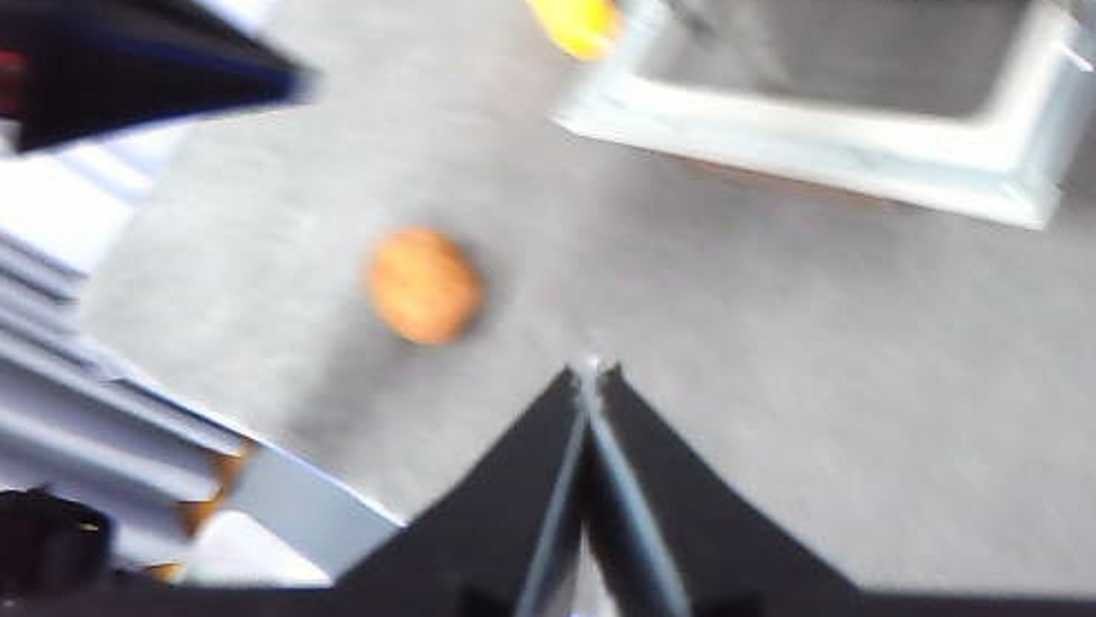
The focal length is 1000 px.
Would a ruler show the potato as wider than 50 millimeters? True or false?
true
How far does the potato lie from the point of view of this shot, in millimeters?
602 millimeters
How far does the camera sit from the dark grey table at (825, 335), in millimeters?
502 millimeters
